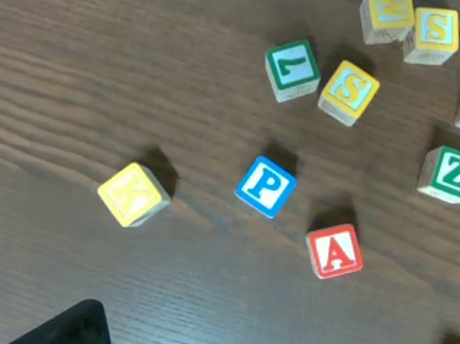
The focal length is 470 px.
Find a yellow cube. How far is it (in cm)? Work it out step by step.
Location: (349, 91)
Opposite edges: (332, 117), (363, 71)
Span in the image = sqrt((363 - 332)^2 + (117 - 71)^2) = 55 px
Physical span ≈ 3.7 cm
Distance = focal length * physical span / span in the image = 470 * 3.7 / 55 = 31.6 cm
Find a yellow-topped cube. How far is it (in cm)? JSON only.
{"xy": [388, 12], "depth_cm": 32.3}
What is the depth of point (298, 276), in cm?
32.5
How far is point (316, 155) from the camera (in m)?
0.34
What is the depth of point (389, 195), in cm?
33.7
